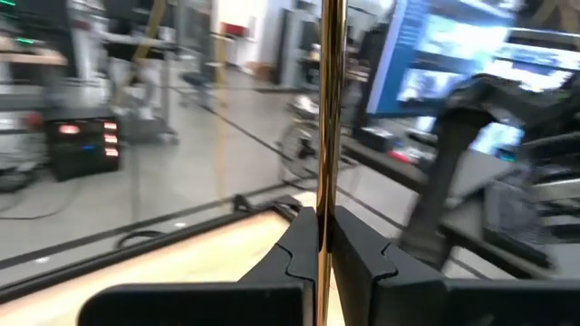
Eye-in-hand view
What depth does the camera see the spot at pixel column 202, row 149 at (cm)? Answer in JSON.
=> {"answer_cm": 310}
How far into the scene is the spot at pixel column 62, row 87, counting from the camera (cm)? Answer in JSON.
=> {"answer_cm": 218}
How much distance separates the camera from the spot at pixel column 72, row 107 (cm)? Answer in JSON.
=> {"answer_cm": 217}
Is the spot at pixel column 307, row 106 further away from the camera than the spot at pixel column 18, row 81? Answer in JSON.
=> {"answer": true}
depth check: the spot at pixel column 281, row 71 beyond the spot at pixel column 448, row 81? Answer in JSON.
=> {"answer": true}
